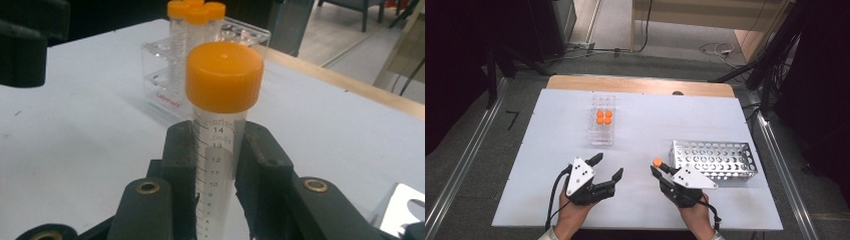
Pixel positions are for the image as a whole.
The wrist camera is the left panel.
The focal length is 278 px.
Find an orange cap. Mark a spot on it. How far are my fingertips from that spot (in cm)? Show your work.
Where the fingertips would meet: pixel (217, 164), depth ≈ 11.2 cm
Orange cap: pixel (225, 78), depth ≈ 6.1 cm
Ahead = object depth − fingertip depth = 6.1 − 11.2 = -5.1 cm
Right of the fingertips ≈ -0.2 cm
Down from the fingertips ≈ -2.2 cm
Distance = √(ahead² + right² + down²) = √((-5.1)² + (-0.2)² + (-2.2)²) = 5.6 cm
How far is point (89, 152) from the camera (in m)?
0.277
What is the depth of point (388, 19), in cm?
330.3
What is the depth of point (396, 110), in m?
0.378
